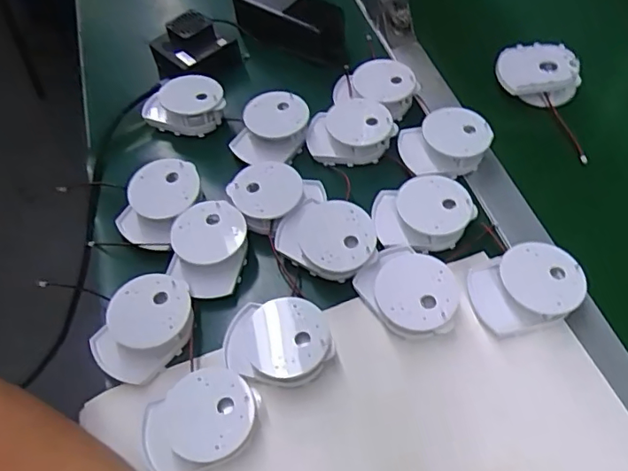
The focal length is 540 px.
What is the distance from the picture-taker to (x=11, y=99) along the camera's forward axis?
1.71m

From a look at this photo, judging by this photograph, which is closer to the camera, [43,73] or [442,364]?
[442,364]

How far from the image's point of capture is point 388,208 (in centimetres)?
47.5

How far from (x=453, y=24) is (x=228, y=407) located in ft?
2.49

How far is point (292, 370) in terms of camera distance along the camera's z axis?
15.45 inches

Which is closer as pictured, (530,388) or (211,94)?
(530,388)

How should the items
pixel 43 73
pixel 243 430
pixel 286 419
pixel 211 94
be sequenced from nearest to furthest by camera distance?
pixel 243 430, pixel 286 419, pixel 211 94, pixel 43 73

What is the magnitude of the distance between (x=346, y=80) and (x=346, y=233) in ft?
0.68

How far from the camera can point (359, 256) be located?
44.1 centimetres

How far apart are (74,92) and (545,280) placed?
5.004 ft

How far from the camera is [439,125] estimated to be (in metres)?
0.52

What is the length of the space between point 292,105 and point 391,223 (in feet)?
0.55

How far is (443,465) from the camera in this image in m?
0.39

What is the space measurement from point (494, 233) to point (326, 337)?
0.605 ft

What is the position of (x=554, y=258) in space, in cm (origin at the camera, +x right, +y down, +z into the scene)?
(18.9, 1.8, 42.4)

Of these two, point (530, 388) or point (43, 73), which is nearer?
point (530, 388)

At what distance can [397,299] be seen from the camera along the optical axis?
414mm

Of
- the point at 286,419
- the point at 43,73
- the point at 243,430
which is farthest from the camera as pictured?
the point at 43,73

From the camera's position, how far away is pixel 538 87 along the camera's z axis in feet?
1.81

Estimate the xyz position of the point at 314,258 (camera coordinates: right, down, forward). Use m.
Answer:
(0.001, 0.018, 0.443)

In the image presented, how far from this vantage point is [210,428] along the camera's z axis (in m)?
0.37

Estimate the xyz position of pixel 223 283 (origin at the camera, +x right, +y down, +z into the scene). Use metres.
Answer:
(-0.075, 0.040, 0.451)

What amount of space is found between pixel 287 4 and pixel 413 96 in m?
0.19
